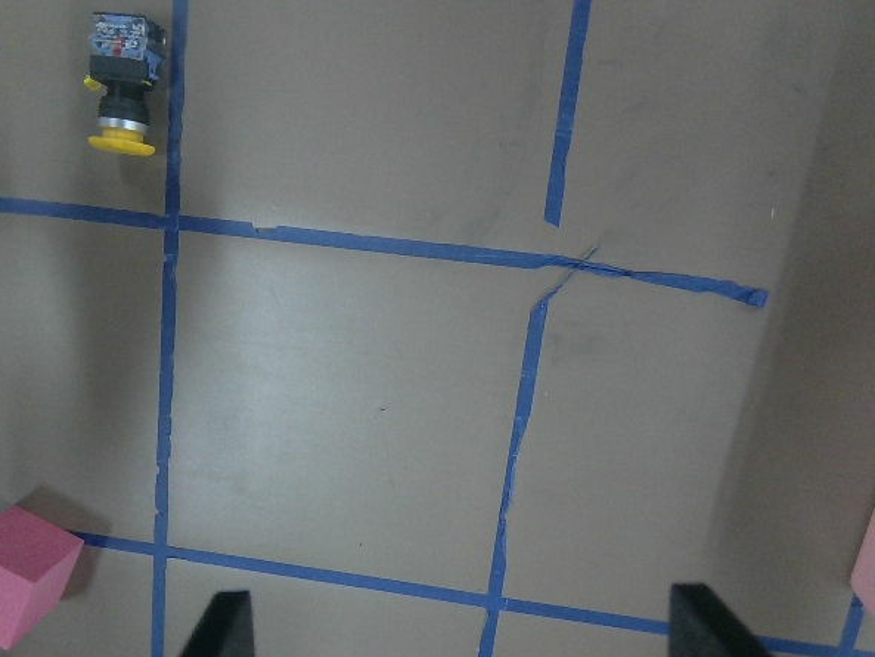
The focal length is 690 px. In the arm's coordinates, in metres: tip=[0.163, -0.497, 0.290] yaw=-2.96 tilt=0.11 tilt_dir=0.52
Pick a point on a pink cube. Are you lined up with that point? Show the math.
Pink cube: at (11, 567)
Going straight down, the gripper lands at: (474, 381)
Gap right in the picture ≈ -0.304 m
Gap up in the picture ≈ -0.113 m
Picture right, in the arm's axes = (cos(yaw), sin(yaw)) = (cos(-2.96), sin(-2.96)) = (-0.984, -0.181)
Picture up, in the arm's axes = (-sin(yaw), cos(yaw)) = (0.181, -0.984)
Move = gap right × picture right + gap up × picture up = -0.304 × (-0.984, -0.181) + (-0.113) × (0.181, -0.984) = (0.279, 0.166) m
Target = tip + move = (0.163, -0.497) + (0.279, 0.166) = (0.442, -0.331) m
Length of the move = √(0.279² + 0.166²) = 0.325 m
Lined up (within 0.02 m)? 0.325 ≥ 0.02, so no
